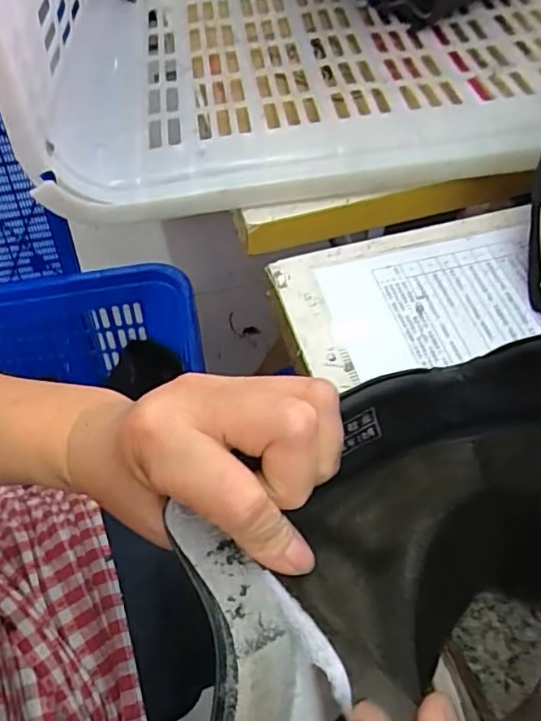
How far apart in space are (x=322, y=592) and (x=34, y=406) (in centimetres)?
16.0

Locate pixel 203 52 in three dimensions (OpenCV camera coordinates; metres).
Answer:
(-0.082, -0.341, 0.700)

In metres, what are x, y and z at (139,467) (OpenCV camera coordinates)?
(-0.050, 0.041, 0.213)

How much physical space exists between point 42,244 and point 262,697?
53.55 inches

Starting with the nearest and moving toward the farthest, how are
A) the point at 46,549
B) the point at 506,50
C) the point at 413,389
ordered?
the point at 413,389 < the point at 46,549 < the point at 506,50

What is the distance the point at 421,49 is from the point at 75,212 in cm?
40.6

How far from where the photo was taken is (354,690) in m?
0.192

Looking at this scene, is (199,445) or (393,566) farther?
(393,566)

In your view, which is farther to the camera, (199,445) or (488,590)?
(488,590)

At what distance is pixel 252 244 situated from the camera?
0.572 metres

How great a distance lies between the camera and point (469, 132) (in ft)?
1.880

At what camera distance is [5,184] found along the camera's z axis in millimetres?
1261

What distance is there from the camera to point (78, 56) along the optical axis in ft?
1.970

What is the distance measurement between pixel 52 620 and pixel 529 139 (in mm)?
551

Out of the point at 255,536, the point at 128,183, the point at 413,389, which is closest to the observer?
the point at 255,536

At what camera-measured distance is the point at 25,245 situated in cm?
137.0

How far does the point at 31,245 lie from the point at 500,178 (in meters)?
1.118

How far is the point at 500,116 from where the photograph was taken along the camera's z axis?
585 millimetres

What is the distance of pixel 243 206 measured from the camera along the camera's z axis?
558 millimetres

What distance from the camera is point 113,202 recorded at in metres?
0.537

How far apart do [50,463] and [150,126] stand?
44.3 centimetres

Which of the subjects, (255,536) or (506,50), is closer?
(255,536)

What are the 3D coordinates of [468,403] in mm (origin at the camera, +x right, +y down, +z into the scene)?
(80, 20, 257)
